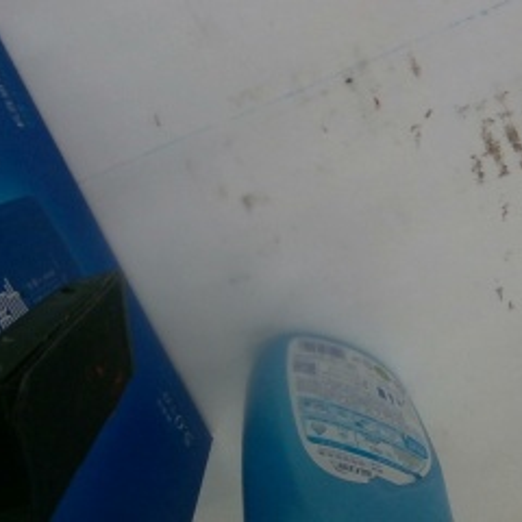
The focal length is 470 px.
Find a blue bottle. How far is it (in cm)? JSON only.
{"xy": [340, 460], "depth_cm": 16.6}
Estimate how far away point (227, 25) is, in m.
0.218
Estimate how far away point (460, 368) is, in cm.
27.2
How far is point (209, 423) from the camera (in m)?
0.276
